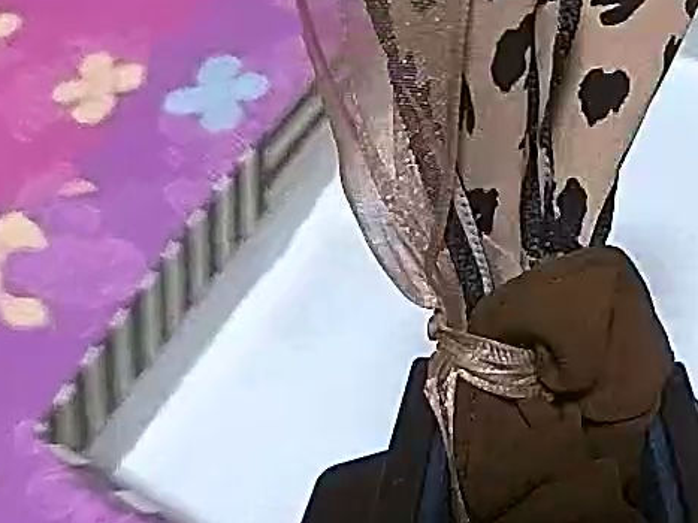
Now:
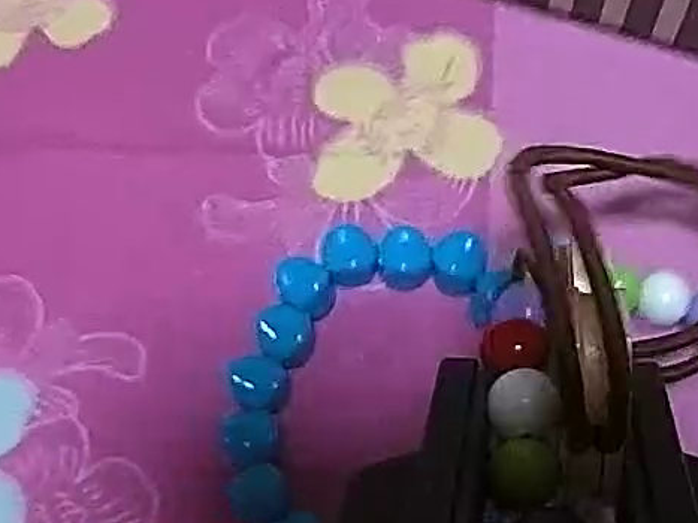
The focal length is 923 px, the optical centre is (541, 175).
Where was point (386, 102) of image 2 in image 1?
out of view
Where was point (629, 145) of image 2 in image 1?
out of view
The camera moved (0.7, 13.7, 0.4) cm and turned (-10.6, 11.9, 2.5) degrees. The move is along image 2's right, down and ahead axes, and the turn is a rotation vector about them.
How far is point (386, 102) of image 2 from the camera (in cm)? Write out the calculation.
Match in image 1: out of view, so can't triangulate
Estimated depth ≈ 17.5 cm
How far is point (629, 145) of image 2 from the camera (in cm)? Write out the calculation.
Match in image 1: out of view, so can't triangulate
Estimated depth ≈ 17.8 cm
